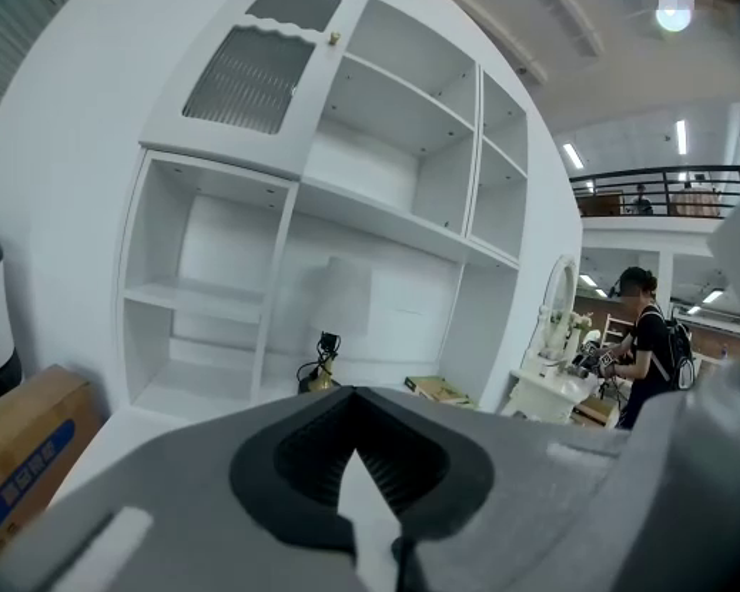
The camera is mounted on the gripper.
Camera-to-spot at pixel (545, 223) range? Measure in inches. Number only.
44.4

How far does the spot at pixel (488, 305) lie from the point of view of this shot? Measure in inches. Number only.
28.2

From where this photo was taken, how far away is the spot at pixel (240, 173)? Measure in inches. Number only.
11.1

From the camera, how far is the spot at pixel (211, 341)? Measure in inches. Number only.
20.3

Which has more distance from the camera: the spot at pixel (521, 335) or the spot at pixel (170, 424)?
spot at pixel (521, 335)

What is the distance between the camera and the spot at pixel (538, 390)? Measure in inches. Number only.
41.7

